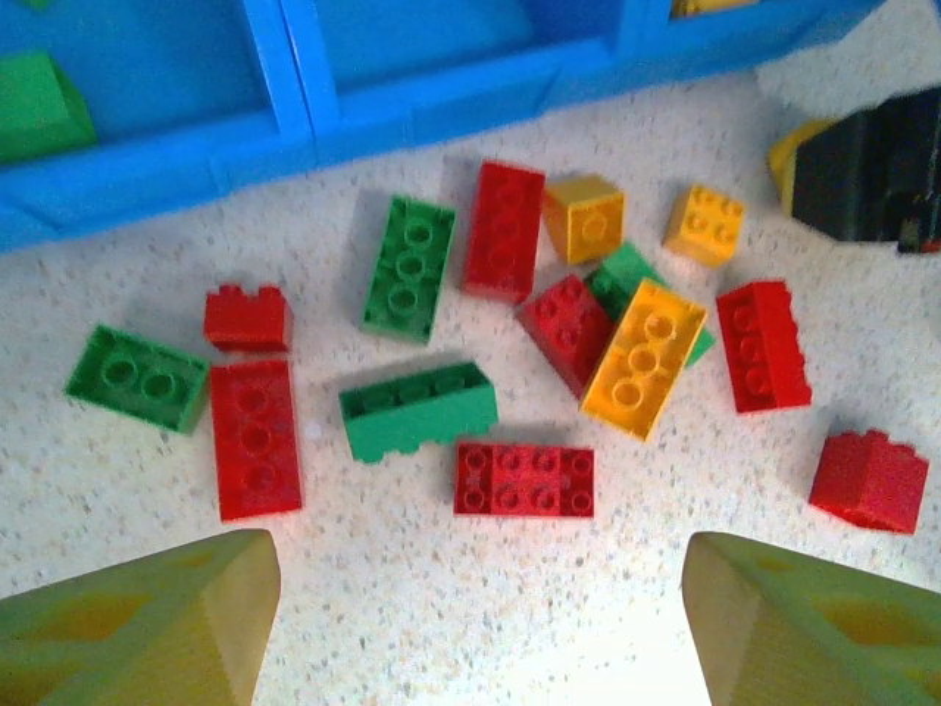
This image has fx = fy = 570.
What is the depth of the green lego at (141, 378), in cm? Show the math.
True size ≈ 5.0 cm
Opposite edges: (82, 359), (204, 400)
Apparent size = √((204 - 82)² + (400 - 359)²) = 129 px
Depth = focal length × true size / apparent size = 570 × 5.0 / 129 = 22.1 cm
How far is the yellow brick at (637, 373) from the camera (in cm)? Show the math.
True size ≈ 6.2 cm
Opposite edges: (612, 424), (676, 295)
Apparent size = √((676 - 612)² + (424 - 295)²) = 144 px
Depth = focal length × true size / apparent size = 570 × 6.2 / 144 = 24.5 cm
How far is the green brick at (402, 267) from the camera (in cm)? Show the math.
True size ≈ 3.1 cm
Opposite edges: (376, 261), (442, 276)
Apparent size = √((442 - 376)² + (276 - 261)²) = 68 px
Depth = focal length × true size / apparent size = 570 × 3.1 / 68 = 26.0 cm
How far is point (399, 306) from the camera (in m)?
0.262
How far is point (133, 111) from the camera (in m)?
0.270
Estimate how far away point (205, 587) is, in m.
0.071
